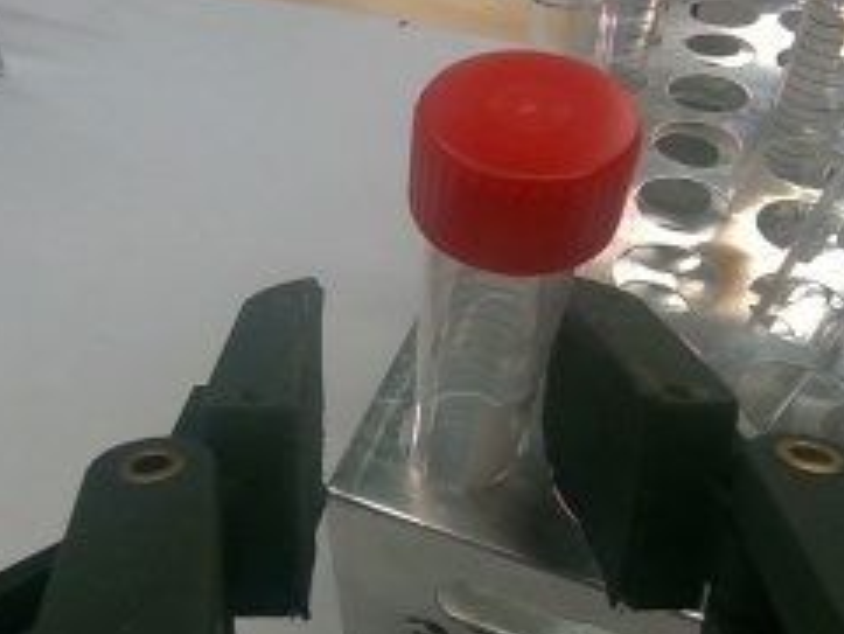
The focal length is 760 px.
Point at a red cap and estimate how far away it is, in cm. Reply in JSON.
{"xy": [523, 113], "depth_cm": 6.7}
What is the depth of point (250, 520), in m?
0.078
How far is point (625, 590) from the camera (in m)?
0.079
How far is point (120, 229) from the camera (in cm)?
26.7
